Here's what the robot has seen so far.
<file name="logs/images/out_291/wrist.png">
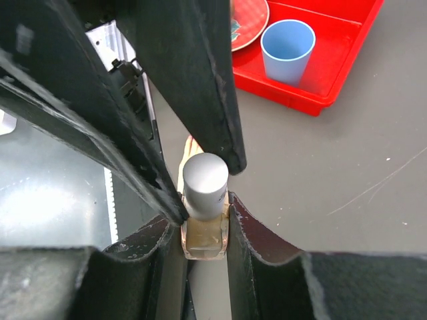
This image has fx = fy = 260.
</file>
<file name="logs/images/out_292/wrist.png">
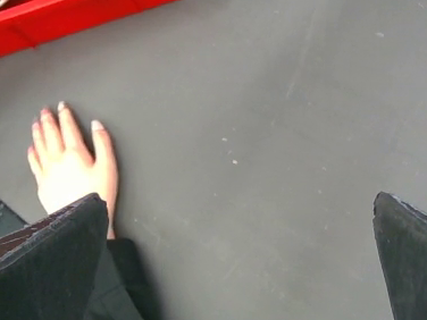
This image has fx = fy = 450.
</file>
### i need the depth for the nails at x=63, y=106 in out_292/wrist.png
529 millimeters.

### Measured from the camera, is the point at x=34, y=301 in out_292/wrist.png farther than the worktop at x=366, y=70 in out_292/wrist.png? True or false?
False.

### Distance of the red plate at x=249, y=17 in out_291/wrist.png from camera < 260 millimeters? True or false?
False.

